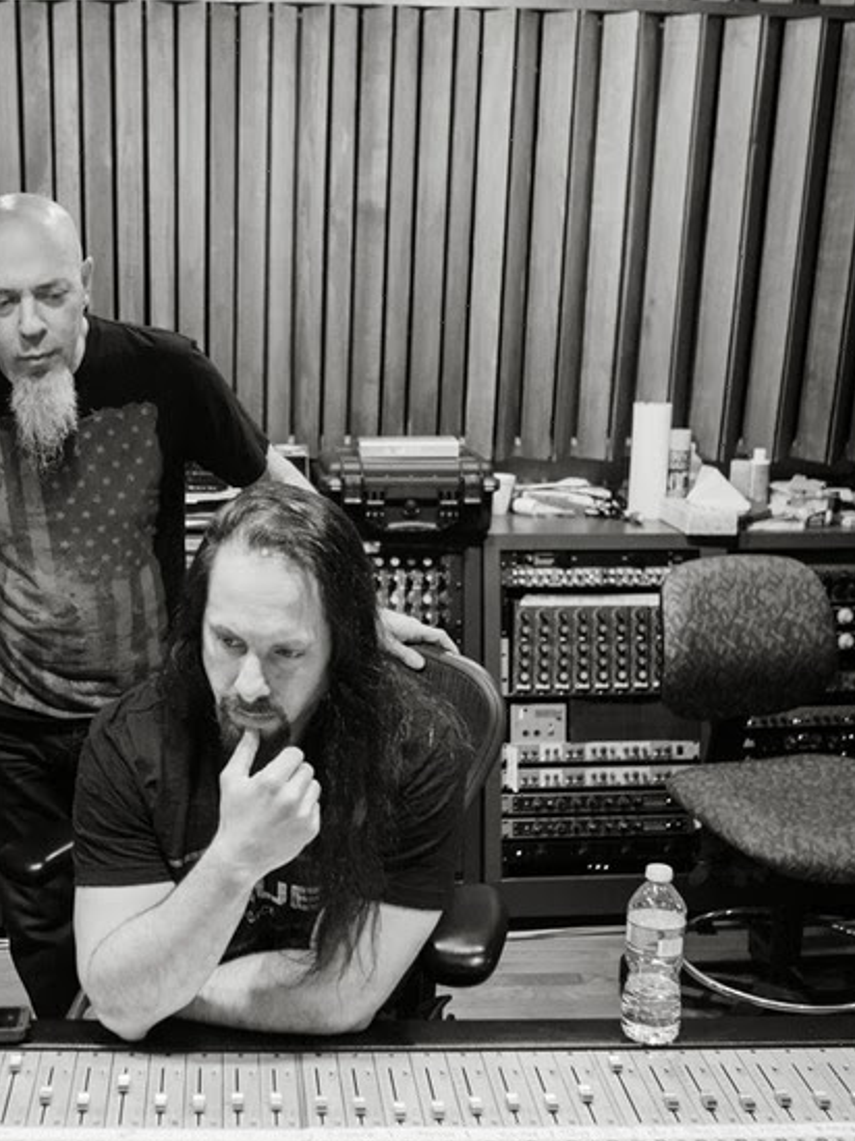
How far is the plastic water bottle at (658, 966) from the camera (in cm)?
181.1
